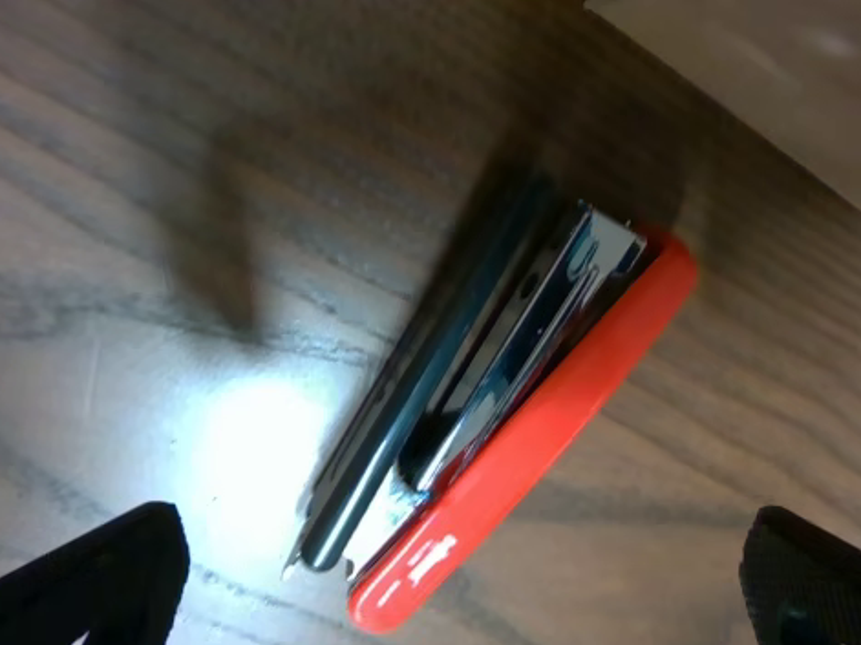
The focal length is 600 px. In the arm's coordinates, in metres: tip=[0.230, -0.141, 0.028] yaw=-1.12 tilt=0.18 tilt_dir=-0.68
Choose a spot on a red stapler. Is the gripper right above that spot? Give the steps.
Red stapler: at (510, 364)
Where the gripper would land: (436, 455)
Offset right in the image ≈ 0.014 m
Offset up in the image ≈ 0.019 m
Image right, in the arm's axes = (cos(yaw), sin(yaw)) = (cos(-1.12), sin(-1.12)) = (0.436, -0.900)
Image up, in the arm's axes = (-sin(yaw), cos(yaw)) = (0.900, 0.436)
Move = offset right × image right + offset up × image up = 0.014 × (0.436, -0.900) + 0.019 × (0.900, 0.436) = (0.023, -0.004) m
Goal = tip + move = (0.230, -0.141) + (0.023, -0.004) = (0.253, -0.145) m
Length of the move = √(0.023² + (-0.004)²) = 0.023 m
Lined up (within 0.02 m)? 0.023 ≥ 0.02, so no
